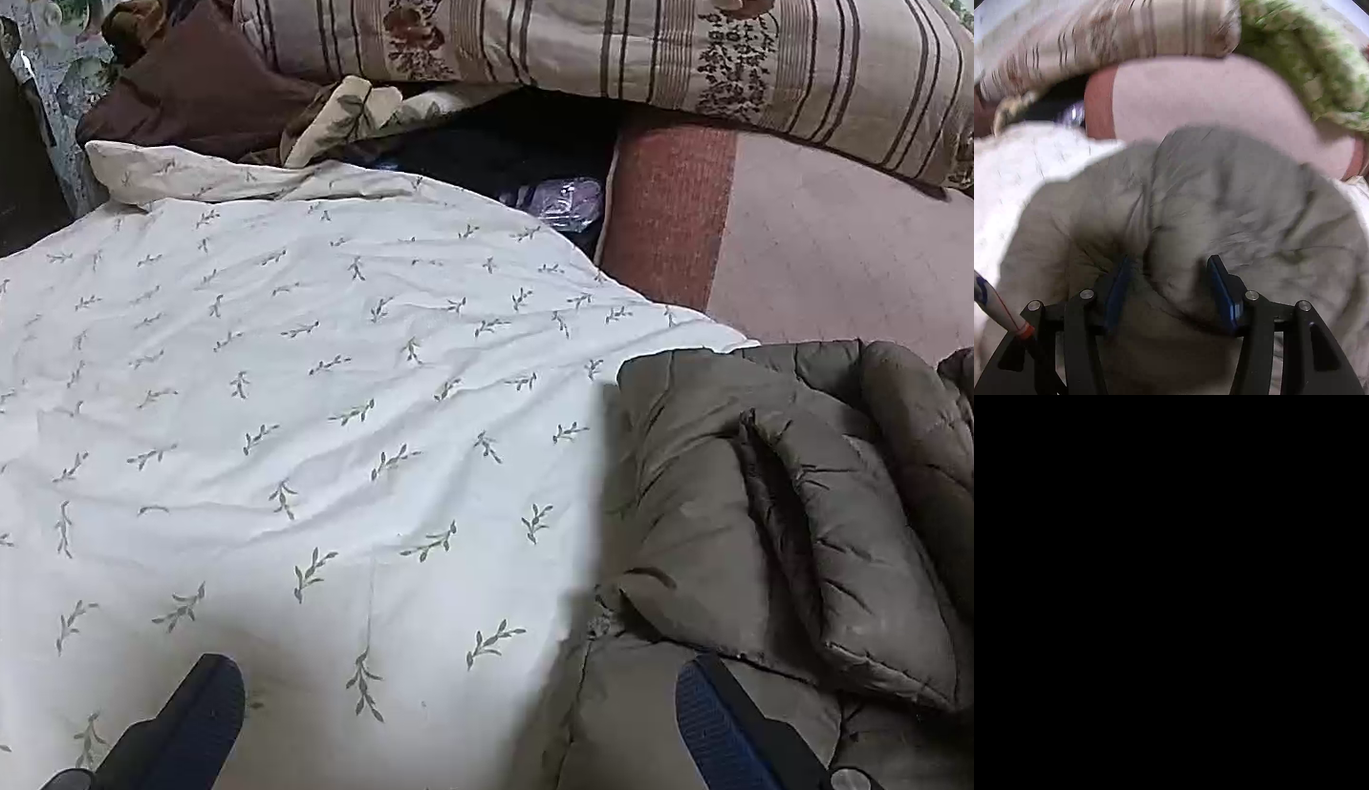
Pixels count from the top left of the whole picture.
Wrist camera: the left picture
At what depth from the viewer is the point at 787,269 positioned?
0.46 meters

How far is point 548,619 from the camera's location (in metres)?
0.22

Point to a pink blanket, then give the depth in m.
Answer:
(850,261), 0.440 m

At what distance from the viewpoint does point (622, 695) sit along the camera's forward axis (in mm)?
161

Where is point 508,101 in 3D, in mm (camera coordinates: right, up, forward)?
(25, 312, 566)

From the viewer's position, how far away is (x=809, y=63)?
0.39 metres

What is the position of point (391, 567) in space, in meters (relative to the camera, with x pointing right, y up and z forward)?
(-0.038, -0.069, 0.226)

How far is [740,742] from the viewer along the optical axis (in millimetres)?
77

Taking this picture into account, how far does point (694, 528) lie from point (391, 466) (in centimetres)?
14.1

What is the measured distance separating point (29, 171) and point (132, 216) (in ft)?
1.55

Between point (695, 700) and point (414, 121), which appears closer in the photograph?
point (695, 700)

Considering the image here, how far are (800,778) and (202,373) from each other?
343 millimetres

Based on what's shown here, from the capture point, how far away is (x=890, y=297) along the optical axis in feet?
1.42

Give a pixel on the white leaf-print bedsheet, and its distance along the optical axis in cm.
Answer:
[179,452], 26.5 cm

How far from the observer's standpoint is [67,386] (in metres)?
0.30

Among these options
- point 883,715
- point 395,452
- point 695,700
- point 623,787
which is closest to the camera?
point 695,700

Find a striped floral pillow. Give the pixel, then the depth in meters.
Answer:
(609,2), 0.418 meters

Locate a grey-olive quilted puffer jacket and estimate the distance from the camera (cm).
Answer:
(879, 528), 16.4 cm

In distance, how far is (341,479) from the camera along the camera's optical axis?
26.2 cm

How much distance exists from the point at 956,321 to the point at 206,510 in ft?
1.98

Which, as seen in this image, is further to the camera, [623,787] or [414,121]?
[414,121]
